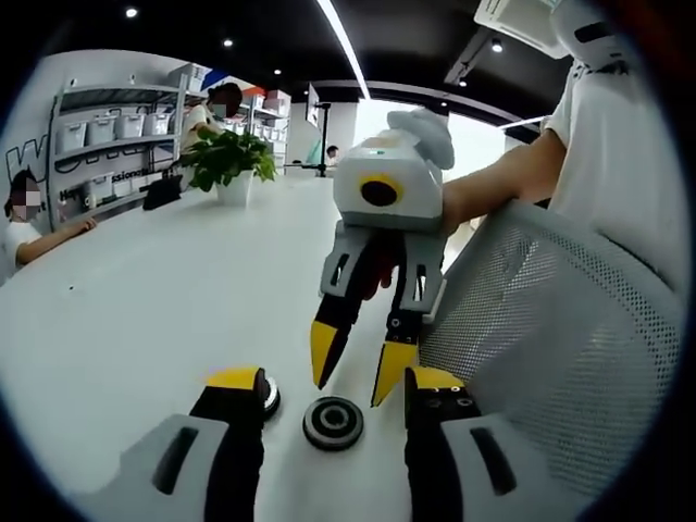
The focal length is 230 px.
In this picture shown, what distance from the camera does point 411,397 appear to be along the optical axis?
8.1cm

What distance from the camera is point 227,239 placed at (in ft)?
1.483

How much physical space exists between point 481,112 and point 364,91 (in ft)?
9.435

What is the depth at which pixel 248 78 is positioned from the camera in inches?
117.27

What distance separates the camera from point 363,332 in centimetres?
24.8

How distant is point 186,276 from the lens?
30.5 cm

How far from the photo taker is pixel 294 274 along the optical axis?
13.71 inches

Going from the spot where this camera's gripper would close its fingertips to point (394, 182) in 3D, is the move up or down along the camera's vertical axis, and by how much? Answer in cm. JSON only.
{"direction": "up", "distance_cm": 10.6}

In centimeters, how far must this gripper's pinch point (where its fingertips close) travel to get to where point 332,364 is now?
4.4

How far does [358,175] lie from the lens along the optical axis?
12.8 centimetres

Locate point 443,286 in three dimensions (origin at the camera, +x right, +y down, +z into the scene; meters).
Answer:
(0.068, 0.015, 0.146)

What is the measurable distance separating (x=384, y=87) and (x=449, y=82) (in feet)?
4.781

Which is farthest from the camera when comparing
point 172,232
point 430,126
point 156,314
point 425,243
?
point 172,232

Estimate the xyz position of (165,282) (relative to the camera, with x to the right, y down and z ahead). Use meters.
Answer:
(-0.280, 0.028, 0.283)

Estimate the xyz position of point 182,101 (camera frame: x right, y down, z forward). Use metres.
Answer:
(-1.714, -1.727, 1.510)

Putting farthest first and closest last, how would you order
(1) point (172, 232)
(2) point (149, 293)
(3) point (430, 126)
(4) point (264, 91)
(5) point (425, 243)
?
(4) point (264, 91), (1) point (172, 232), (2) point (149, 293), (5) point (425, 243), (3) point (430, 126)

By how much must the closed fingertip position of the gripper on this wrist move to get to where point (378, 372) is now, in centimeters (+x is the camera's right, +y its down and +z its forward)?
(1.9, 1.1, 1.9)

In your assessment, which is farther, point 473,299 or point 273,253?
point 273,253

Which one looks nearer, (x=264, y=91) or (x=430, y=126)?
(x=430, y=126)

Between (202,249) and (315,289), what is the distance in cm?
26.5

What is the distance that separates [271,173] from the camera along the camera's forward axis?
0.726 m

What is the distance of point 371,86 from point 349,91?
71.2 centimetres

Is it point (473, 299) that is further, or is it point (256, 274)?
point (256, 274)

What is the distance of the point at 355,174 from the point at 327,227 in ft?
1.462

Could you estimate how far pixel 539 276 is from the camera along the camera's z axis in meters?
0.151

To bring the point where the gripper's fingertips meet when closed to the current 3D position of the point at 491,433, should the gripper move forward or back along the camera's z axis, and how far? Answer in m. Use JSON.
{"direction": "back", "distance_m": 0.069}

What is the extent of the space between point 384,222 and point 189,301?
265mm
